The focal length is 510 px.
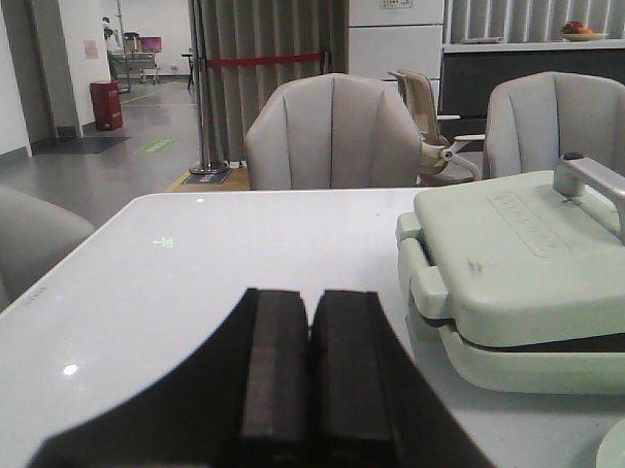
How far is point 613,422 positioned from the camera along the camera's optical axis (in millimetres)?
375

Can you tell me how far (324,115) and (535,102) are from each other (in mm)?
503

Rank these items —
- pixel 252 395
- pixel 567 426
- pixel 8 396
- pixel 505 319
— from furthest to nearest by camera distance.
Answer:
pixel 8 396 → pixel 567 426 → pixel 505 319 → pixel 252 395

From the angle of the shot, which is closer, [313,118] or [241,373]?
[241,373]

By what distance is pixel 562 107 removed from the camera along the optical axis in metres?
1.213

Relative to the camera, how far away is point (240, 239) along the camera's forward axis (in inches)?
28.29

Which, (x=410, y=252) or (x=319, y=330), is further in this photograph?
(x=410, y=252)

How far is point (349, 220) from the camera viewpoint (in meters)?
0.783

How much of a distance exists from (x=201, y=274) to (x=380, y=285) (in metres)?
0.214

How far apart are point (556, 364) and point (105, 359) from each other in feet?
1.206

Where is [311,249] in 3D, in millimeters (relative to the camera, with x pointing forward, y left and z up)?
(678, 1, -21)

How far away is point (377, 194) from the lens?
903mm

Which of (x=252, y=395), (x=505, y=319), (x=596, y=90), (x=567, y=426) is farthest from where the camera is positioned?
(x=596, y=90)

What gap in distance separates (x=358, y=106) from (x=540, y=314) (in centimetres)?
98.9

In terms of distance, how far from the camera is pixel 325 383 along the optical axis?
83 millimetres

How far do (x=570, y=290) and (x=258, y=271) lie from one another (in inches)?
14.29

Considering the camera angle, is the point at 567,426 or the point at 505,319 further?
the point at 567,426

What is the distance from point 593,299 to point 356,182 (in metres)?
0.960

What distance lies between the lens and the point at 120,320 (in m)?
0.523

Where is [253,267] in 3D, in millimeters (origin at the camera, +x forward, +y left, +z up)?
(632, 74, -41)

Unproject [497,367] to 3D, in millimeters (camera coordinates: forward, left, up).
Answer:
(357, -128, -92)

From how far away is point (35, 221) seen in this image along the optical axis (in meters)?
0.720

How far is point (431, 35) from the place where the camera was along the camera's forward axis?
238.9cm
